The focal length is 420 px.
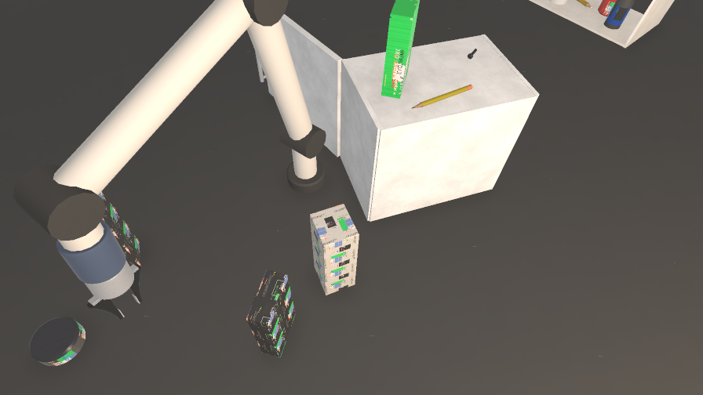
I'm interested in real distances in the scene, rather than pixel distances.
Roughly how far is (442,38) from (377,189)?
0.830m

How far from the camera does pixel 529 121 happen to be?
4.004ft

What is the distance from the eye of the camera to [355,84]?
0.824 meters

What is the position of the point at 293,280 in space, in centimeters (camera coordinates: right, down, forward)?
(-12.4, 18.0, 89.4)

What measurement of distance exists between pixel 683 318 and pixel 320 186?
0.842m

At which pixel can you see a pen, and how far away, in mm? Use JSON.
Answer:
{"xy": [443, 96], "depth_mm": 798}

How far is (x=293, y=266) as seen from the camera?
0.915m

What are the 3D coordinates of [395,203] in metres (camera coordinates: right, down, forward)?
(0.103, 0.014, 0.965)

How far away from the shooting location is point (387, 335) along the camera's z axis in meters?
0.830

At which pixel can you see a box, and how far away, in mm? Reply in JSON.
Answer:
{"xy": [272, 313], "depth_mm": 665}

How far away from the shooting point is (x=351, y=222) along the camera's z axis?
2.434ft

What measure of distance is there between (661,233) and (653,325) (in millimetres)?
254

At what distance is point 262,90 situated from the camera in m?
1.265

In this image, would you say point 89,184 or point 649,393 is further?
point 649,393

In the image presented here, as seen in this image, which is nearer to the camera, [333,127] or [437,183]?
[437,183]

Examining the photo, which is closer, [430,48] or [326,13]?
[430,48]

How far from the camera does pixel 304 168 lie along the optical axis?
0.988 m

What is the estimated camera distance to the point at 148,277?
88.8cm

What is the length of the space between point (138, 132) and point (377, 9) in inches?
49.11
